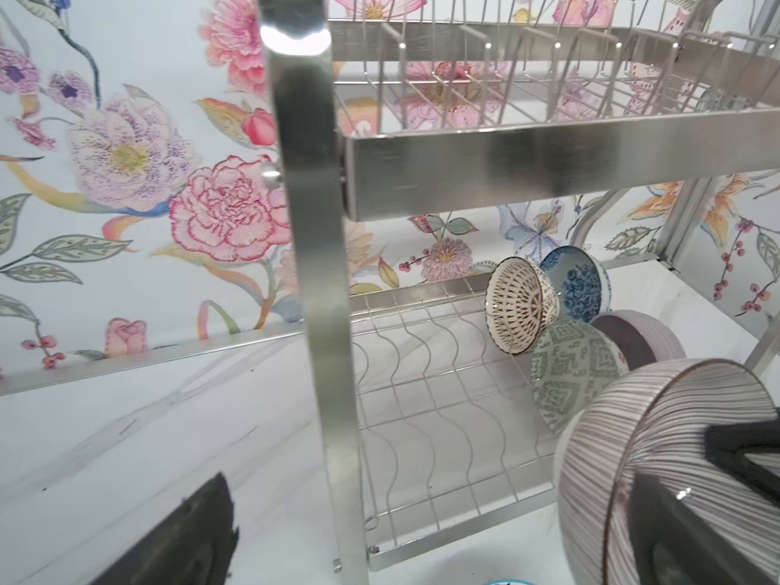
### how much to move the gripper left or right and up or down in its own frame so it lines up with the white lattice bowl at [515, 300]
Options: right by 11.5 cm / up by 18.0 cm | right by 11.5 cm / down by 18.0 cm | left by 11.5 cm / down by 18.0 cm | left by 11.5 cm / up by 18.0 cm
right by 11.5 cm / down by 18.0 cm

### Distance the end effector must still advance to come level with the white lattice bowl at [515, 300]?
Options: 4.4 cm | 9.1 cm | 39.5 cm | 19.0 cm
39.5 cm

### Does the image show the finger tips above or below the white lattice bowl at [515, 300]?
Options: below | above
below

